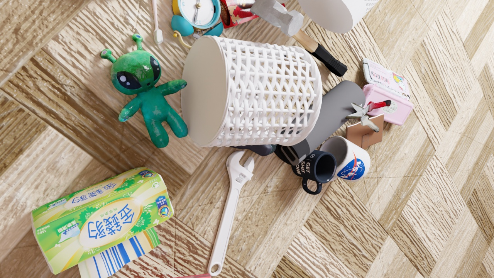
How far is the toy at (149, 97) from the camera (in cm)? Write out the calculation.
Edge pixels: (134, 33), (185, 136)
True size ≈ 19.5 cm
Apparent size = √((185 - 134)² + (136 - 33)²) = 115 px
Focal length ≈ 350 px
Depth = focal length × true size / apparent size = 350 × 19.5 / 115 = 59.3 cm
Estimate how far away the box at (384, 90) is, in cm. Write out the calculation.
Edge pixels: (363, 58), (403, 124)
True size ≈ 20.5 cm
Apparent size = √((403 - 363)² + (124 - 58)²) = 77 px
Depth = focal length × true size / apparent size = 350 × 20.5 / 77 = 93.2 cm
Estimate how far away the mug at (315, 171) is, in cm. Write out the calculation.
Edge pixels: (302, 183), (335, 160)
True size ≈ 9.5 cm
Apparent size = √((335 - 302)² + (183 - 160)²) = 40 px
Depth = focal length × true size / apparent size = 350 × 9.5 / 40 = 83.1 cm
